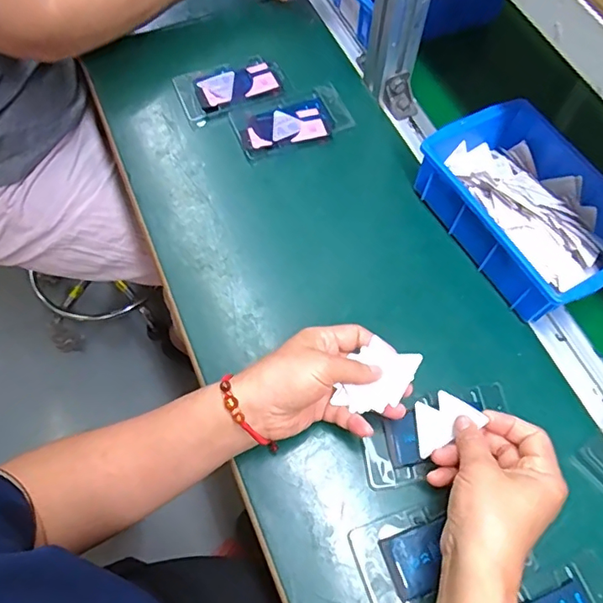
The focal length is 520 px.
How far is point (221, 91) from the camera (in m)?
0.601
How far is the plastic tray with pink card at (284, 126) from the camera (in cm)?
58.7
